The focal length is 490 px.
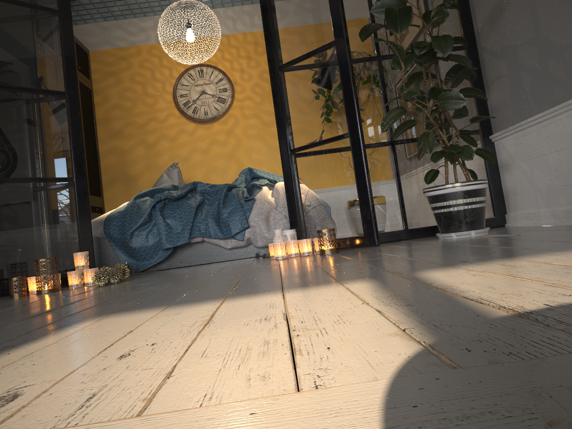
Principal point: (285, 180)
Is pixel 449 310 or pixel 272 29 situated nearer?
pixel 449 310

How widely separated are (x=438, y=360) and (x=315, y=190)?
8.24 ft

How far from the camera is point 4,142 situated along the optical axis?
9.34 feet

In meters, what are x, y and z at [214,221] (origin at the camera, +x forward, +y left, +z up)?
(3.54, 0.51, -0.29)

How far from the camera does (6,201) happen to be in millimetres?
2803

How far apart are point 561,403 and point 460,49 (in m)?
3.27

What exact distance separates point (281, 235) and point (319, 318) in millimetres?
2245

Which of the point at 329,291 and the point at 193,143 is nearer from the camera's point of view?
the point at 329,291

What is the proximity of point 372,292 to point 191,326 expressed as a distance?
0.40 metres

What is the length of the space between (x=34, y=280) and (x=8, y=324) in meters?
1.43

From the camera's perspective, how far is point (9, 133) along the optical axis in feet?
9.43

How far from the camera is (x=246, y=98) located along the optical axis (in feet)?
19.6

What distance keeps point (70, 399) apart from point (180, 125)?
18.1 feet

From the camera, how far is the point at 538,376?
0.44 m

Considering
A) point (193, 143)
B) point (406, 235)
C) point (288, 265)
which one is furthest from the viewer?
point (193, 143)

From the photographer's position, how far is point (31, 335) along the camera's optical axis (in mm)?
1138

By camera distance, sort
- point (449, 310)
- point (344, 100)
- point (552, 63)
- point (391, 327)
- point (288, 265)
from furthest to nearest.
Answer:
1. point (344, 100)
2. point (552, 63)
3. point (288, 265)
4. point (449, 310)
5. point (391, 327)

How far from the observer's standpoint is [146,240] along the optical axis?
3505 mm

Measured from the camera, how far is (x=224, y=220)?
3.53m

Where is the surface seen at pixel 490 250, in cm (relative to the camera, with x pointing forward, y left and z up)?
(170, -70, -24)

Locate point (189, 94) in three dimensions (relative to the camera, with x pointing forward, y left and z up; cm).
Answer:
(591, 115, 104)

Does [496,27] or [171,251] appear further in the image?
[171,251]

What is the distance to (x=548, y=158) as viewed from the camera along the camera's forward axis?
2645 millimetres
